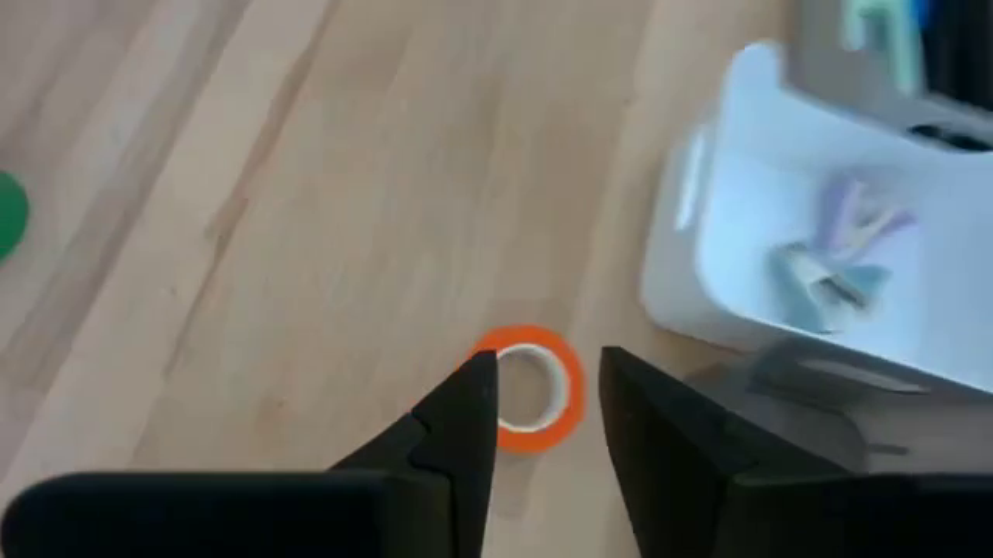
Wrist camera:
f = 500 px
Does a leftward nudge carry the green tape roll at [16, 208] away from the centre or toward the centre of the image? Away from the centre
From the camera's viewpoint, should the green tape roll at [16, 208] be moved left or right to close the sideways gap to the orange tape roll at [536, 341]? Right
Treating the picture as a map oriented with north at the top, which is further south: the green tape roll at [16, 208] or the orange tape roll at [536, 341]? The orange tape roll
